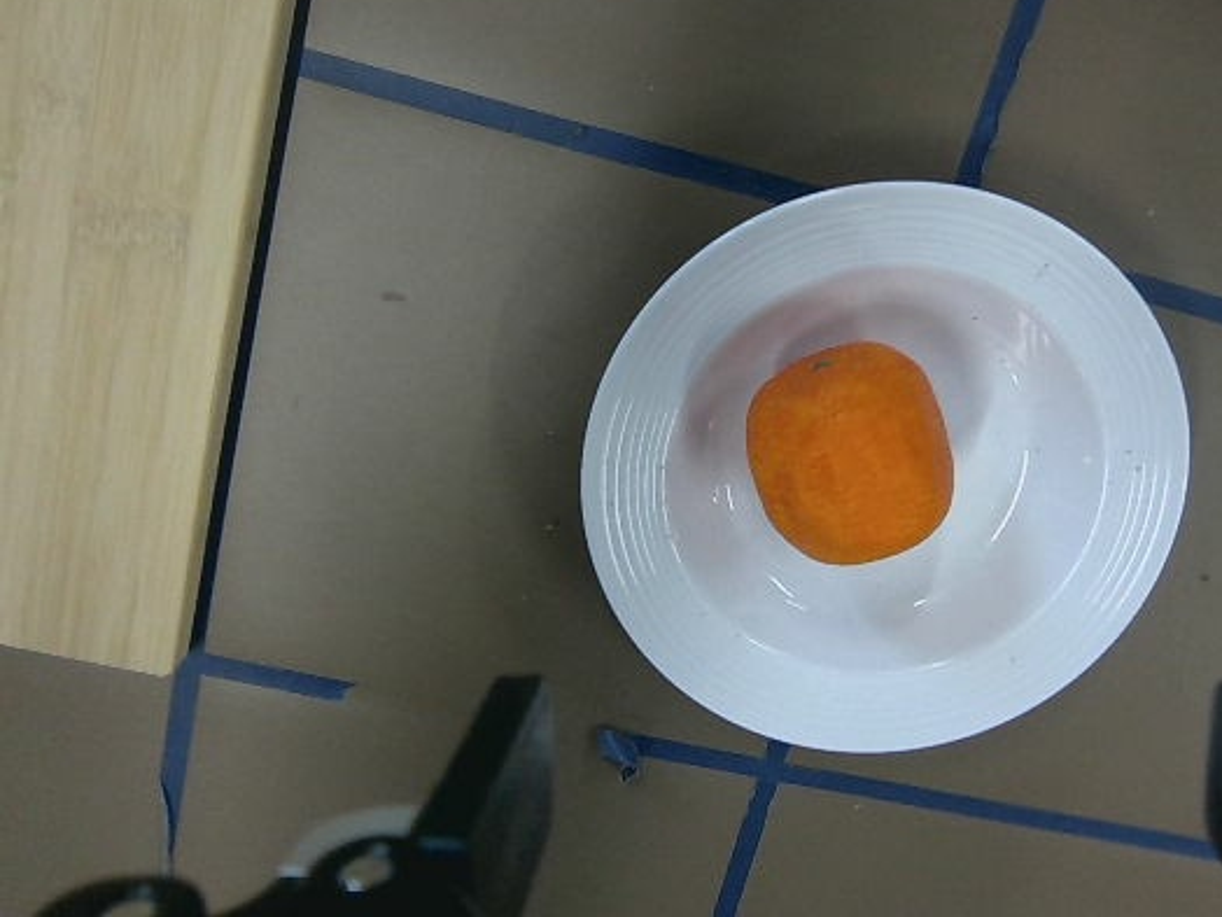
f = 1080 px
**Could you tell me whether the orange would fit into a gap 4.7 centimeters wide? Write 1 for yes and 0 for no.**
0

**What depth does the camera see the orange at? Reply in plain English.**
Looking through the camera, the orange is about 36.2 centimeters away.

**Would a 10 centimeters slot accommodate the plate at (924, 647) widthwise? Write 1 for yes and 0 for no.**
0

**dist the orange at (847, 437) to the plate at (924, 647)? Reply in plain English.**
Measured in 3D, the distance from the orange at (847, 437) to the plate at (924, 647) is 12.8 centimeters.

